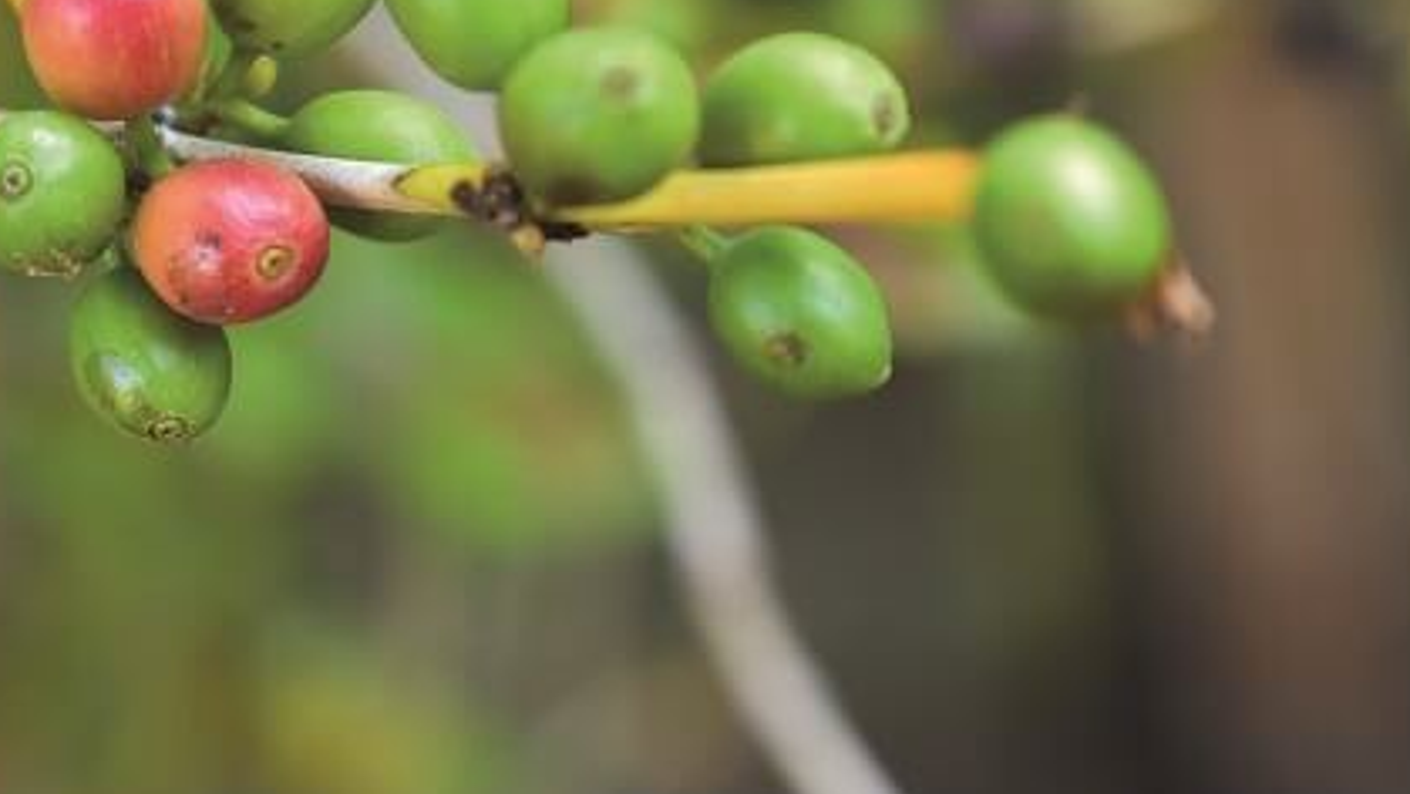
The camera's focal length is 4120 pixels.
[INFO] estimated 3D distance, the cluster of coffee cherries near [237, 62] to the red coffee cherry near [230, 240]: 3 centimetres
